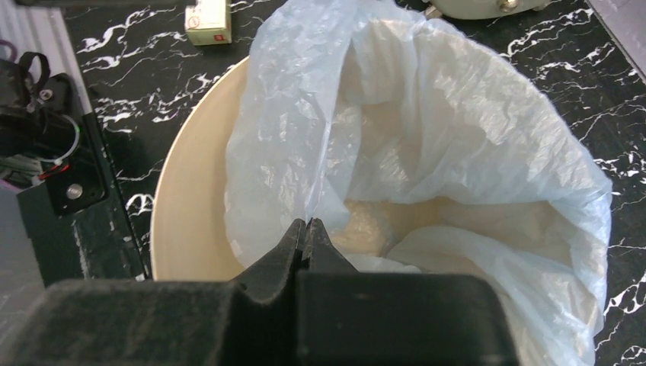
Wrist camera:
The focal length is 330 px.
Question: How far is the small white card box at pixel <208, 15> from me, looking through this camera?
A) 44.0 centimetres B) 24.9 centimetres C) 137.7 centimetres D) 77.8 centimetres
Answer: A) 44.0 centimetres

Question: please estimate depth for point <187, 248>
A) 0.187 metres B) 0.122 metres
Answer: A) 0.187 metres

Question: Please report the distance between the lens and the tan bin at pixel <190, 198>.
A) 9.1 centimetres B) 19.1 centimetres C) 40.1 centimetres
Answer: B) 19.1 centimetres

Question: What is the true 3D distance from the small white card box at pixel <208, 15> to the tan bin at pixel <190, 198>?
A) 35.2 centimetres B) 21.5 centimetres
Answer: A) 35.2 centimetres

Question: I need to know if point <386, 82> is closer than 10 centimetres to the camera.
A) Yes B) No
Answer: B) No

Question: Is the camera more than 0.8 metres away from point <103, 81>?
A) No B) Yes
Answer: A) No

